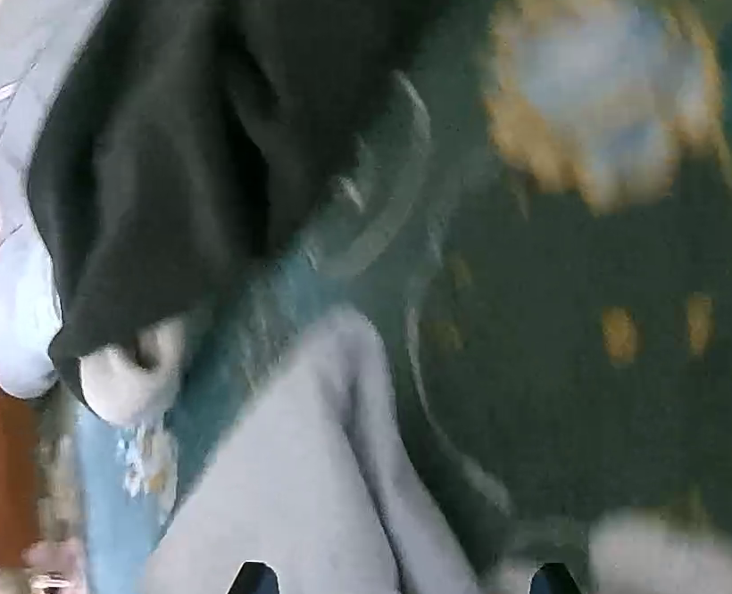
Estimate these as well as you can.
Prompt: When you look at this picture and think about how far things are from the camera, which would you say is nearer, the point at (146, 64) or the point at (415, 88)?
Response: the point at (415, 88)

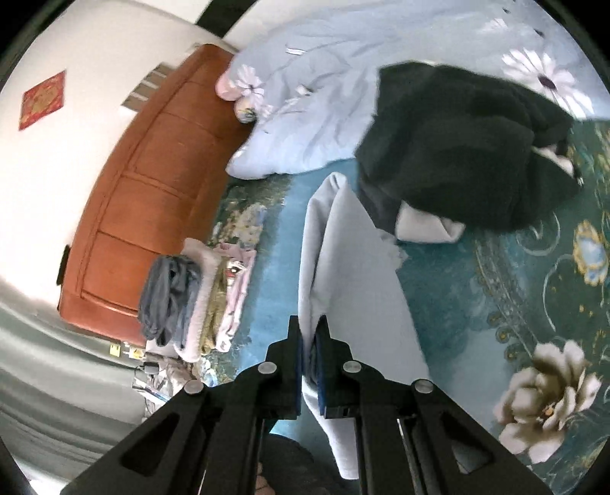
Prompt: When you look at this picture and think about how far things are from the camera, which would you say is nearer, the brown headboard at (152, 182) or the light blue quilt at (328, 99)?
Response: the light blue quilt

